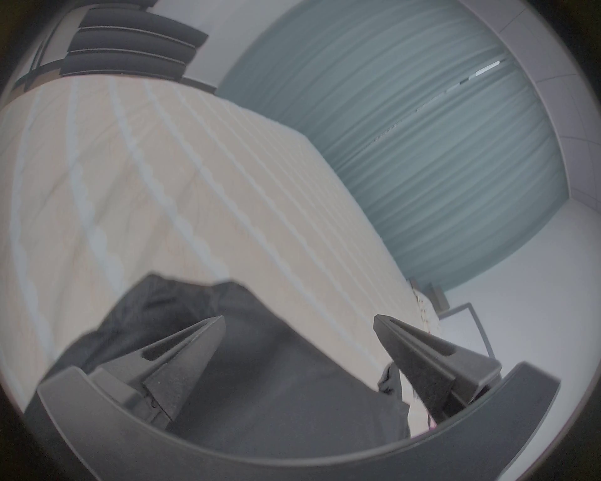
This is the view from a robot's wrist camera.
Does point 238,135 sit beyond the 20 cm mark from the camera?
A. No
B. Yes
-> B
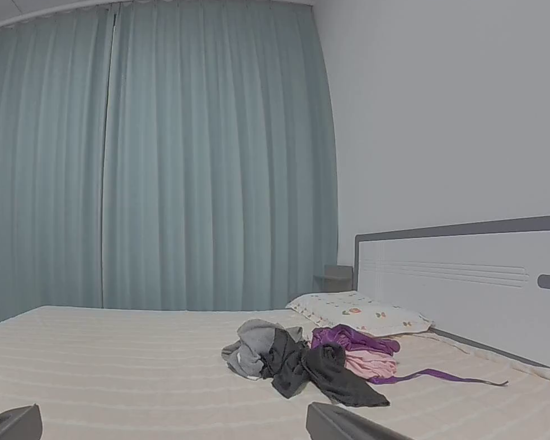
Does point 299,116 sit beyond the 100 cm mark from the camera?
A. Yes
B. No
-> A
